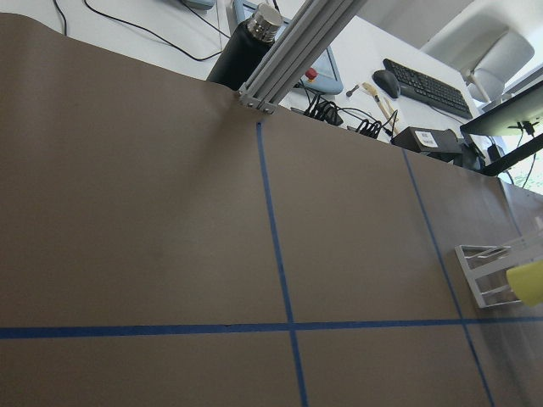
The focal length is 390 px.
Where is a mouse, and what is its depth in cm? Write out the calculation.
Location: (383, 78)
Opposite edges: (377, 71), (399, 93)
Size in pixels = √((399 − 377)² + (93 − 71)²) = 31 px
Real size ≈ 9.3 cm
Depth = focal length × real size / size in pixels = 390 × 9.3 / 31 = 117.0 cm
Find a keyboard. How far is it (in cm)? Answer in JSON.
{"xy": [419, 86], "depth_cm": 122.5}
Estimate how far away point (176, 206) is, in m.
0.504
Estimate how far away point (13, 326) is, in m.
0.361
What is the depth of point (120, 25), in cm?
74.5
